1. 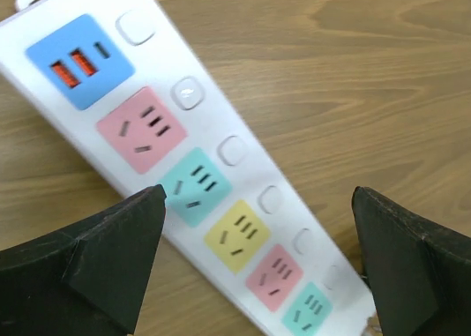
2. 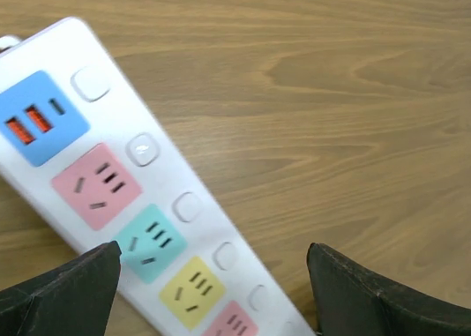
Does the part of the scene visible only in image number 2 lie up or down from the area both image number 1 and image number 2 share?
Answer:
up
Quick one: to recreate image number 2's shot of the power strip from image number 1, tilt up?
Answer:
yes
